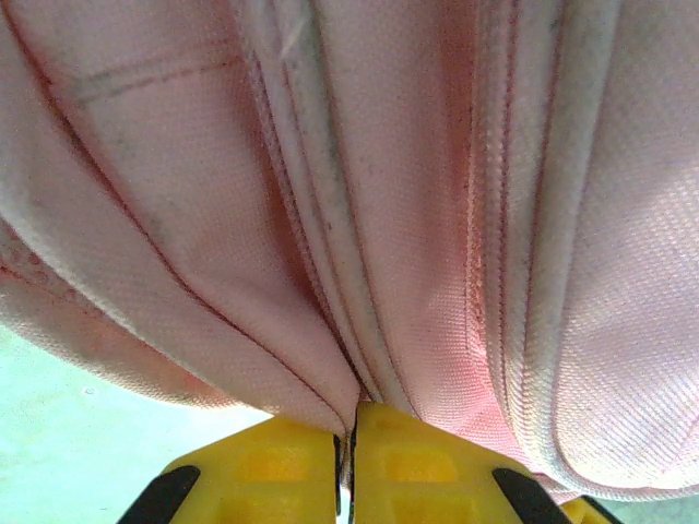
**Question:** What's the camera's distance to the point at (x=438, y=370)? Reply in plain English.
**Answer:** Around 4.0in.

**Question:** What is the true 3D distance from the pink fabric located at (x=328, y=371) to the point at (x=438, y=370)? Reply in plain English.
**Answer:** Around 1.2in, point to point.

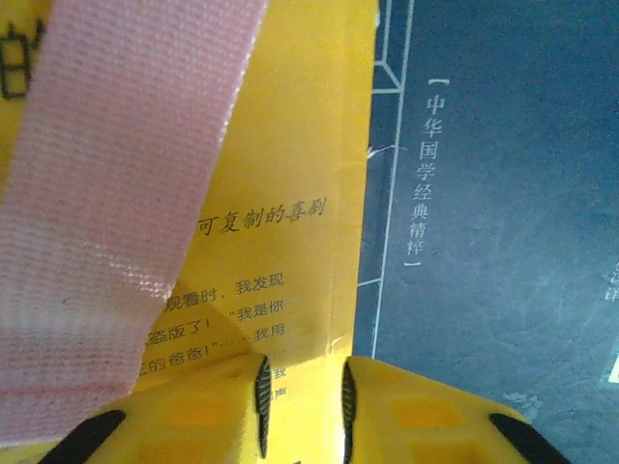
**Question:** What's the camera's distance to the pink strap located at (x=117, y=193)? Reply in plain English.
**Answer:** Around 2.5in.

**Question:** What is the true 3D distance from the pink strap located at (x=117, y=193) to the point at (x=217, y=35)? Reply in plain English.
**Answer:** Around 1.2in, point to point.

